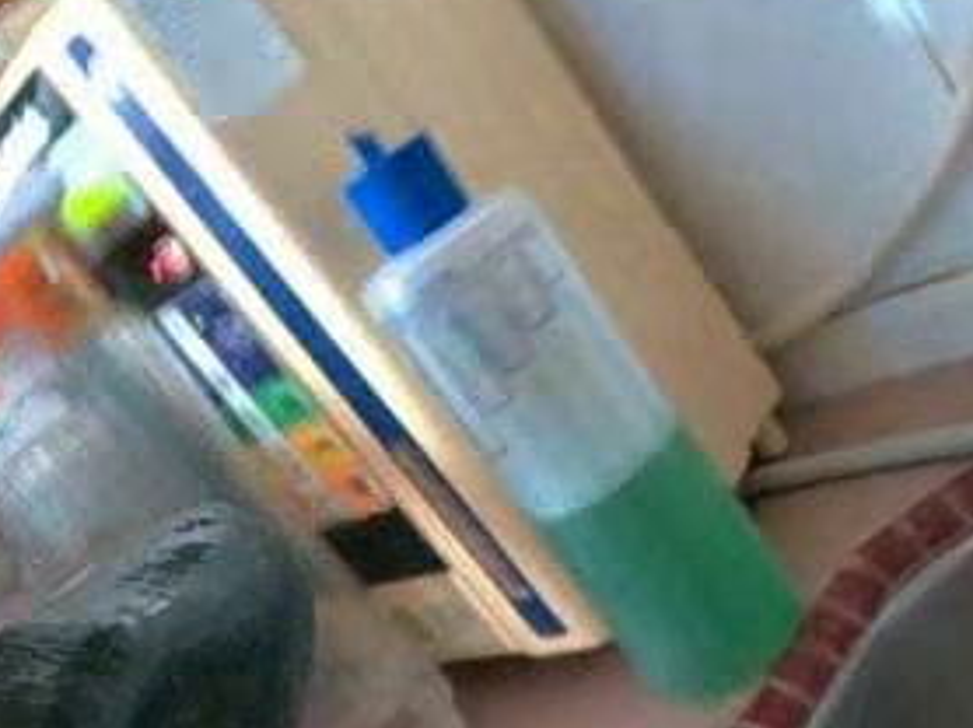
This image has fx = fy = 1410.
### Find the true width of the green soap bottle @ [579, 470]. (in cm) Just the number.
5.3

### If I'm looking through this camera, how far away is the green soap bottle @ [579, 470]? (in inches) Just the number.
16.5

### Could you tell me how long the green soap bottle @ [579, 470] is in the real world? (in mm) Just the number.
203

